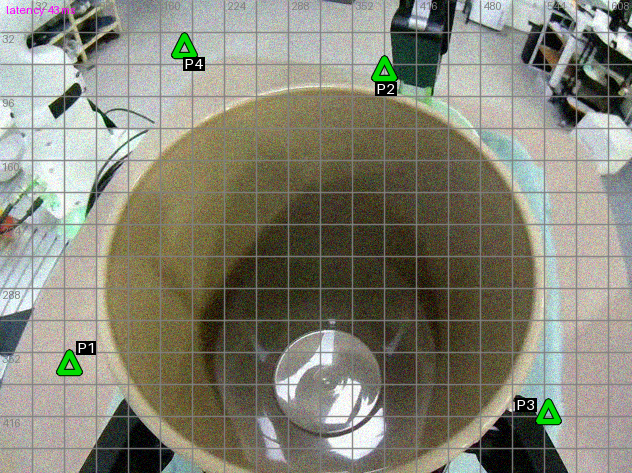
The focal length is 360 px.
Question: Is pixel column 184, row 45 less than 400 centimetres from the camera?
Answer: Yes

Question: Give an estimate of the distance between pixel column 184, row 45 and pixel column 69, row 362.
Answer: Roughly 257.8 centimetres

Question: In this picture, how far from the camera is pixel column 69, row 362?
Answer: Roughly 23.6 centimetres

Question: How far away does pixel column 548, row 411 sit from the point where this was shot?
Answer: Roughly 21.1 centimetres

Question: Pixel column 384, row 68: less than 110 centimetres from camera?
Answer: No

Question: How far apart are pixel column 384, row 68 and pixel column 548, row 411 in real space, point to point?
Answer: Roughly 221.6 centimetres

